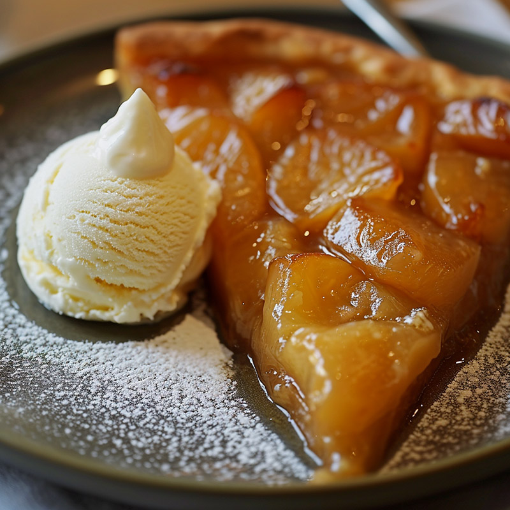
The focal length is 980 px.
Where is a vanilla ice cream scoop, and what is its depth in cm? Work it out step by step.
Location: (116, 221)
Edge pixels: (72, 315), (162, 122)
Size in the image = √((162 - 72)² + (315 - 122)²) = 213 px
Physical size ≈ 5.6 cm
Depth = focal length × physical size / size in the image = 980 × 5.6 / 213 = 25.8 cm
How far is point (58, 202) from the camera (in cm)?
25.7
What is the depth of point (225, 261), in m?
0.267
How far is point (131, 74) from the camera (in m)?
0.325
